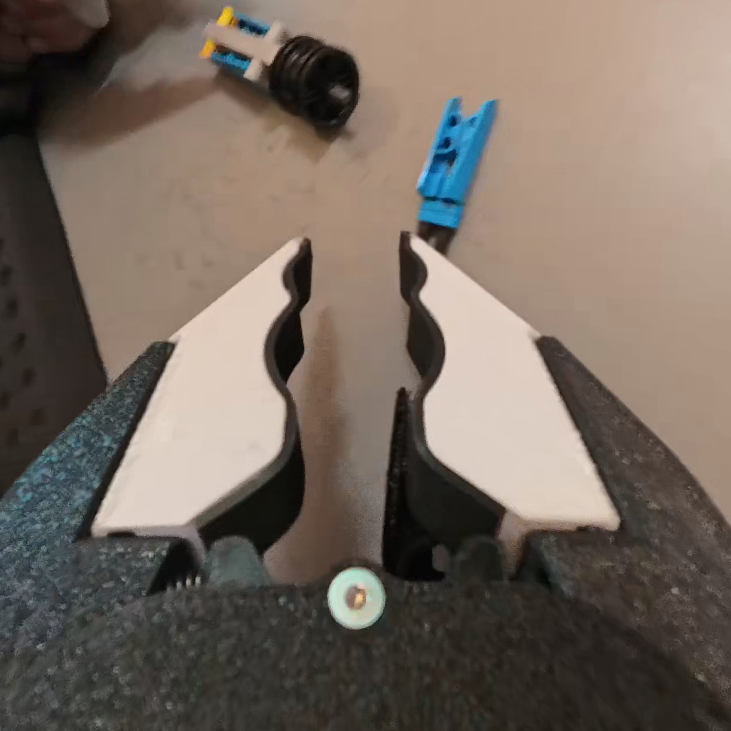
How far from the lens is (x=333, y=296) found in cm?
19.0

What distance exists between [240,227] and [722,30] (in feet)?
0.611

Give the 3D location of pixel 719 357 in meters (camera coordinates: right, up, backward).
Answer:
(0.097, 0.004, -0.134)

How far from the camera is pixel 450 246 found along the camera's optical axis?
16.8 cm

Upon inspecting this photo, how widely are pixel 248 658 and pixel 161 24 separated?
30.4 cm

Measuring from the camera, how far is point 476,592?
0.186ft

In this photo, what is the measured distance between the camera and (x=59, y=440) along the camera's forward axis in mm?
76

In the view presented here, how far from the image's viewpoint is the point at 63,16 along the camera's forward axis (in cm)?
22.7

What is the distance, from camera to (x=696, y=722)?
0.161ft

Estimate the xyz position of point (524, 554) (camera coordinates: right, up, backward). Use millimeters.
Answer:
(21, -24, -68)

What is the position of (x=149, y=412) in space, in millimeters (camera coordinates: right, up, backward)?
(-35, -7, -80)

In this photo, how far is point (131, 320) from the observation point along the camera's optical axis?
0.243 m

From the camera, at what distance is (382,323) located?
0.591 feet

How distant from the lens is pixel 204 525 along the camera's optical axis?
2.64 inches

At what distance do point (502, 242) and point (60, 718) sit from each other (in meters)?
0.152
